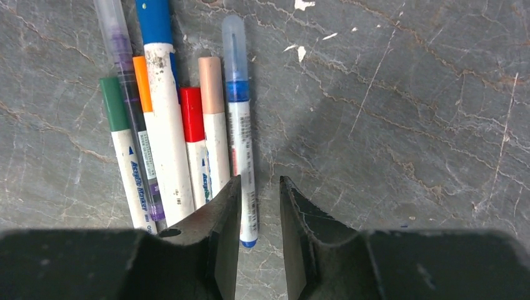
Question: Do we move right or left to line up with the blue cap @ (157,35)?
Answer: Left!

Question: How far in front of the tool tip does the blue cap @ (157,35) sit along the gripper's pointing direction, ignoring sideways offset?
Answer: Approximately 49 mm.

